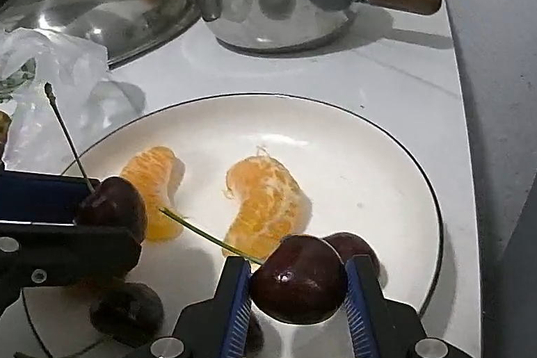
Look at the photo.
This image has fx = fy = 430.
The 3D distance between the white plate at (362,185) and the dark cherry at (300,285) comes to 11 centimeters.
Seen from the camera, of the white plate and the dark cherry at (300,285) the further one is the white plate.
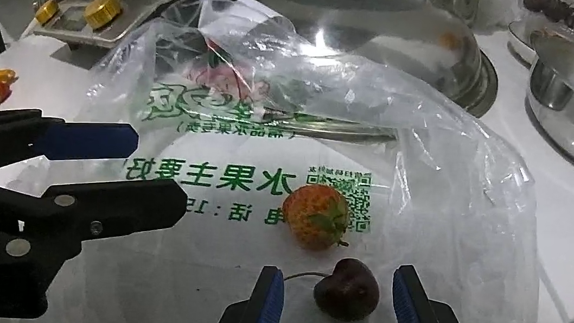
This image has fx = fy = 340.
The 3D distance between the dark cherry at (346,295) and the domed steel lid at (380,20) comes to 23 centimeters.
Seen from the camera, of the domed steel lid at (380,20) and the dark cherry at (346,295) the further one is the domed steel lid.
